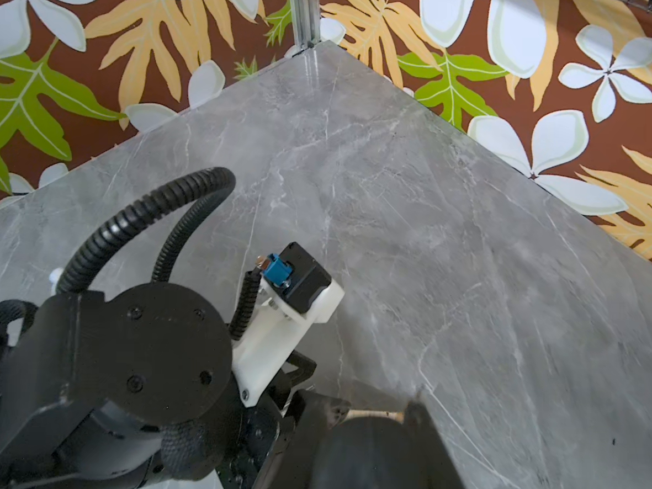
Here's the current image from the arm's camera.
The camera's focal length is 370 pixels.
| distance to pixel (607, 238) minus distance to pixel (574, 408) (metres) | 0.08 |
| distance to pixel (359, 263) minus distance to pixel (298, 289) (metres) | 0.19 |
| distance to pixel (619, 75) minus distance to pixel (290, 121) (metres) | -0.21 |
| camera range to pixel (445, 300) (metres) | 0.41 |
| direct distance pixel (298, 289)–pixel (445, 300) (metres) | 0.23 |
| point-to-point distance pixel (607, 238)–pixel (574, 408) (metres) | 0.21 |
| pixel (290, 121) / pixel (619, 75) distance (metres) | 0.42 |
